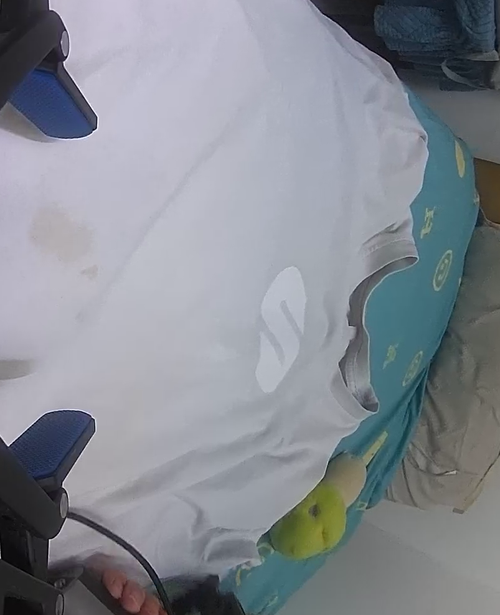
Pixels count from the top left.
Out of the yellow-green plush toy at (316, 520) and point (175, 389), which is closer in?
point (175, 389)

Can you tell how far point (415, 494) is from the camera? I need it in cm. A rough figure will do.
approximately 102 cm

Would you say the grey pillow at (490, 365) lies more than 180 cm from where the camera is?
no

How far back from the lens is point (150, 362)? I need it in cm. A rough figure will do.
approximately 25 cm

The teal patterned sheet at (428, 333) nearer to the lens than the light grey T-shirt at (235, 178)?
no

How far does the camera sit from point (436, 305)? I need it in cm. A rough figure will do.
approximately 83 cm

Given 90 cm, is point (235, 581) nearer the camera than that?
yes

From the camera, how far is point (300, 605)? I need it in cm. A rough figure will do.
approximately 104 cm

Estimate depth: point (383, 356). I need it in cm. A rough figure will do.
approximately 66 cm

